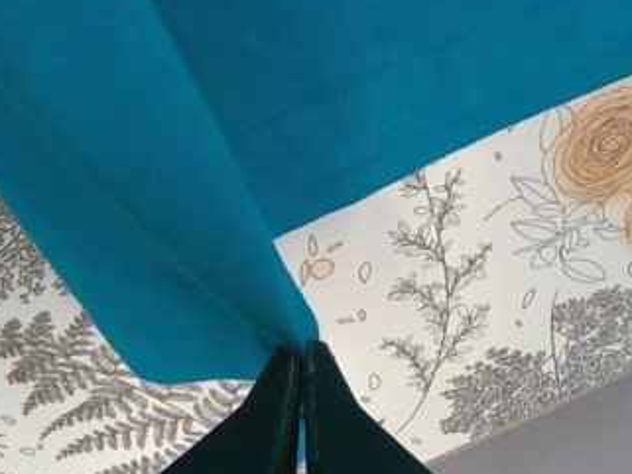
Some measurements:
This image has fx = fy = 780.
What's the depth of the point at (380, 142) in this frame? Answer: about 20.5 cm
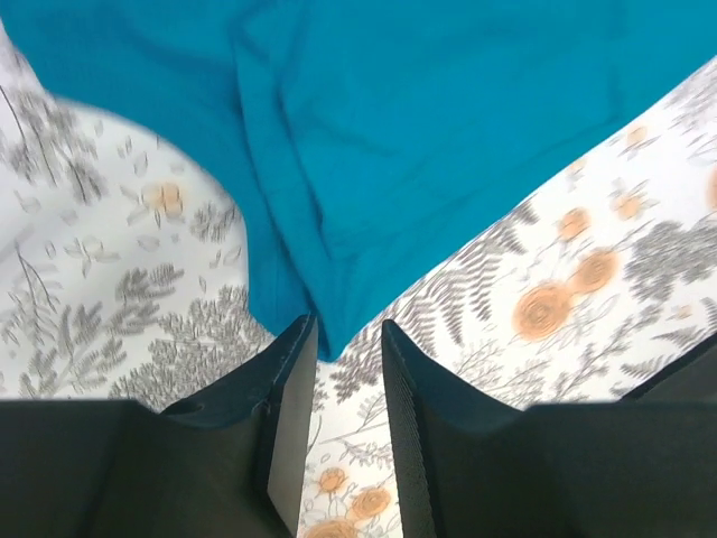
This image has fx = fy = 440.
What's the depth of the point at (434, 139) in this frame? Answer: about 20.4 cm
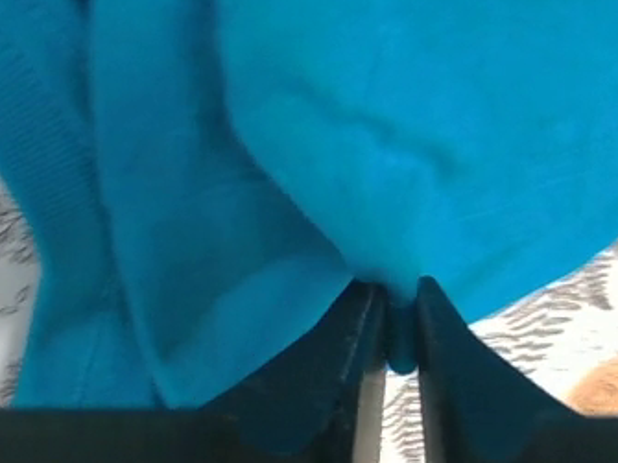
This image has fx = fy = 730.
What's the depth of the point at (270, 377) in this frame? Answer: about 9.2 cm
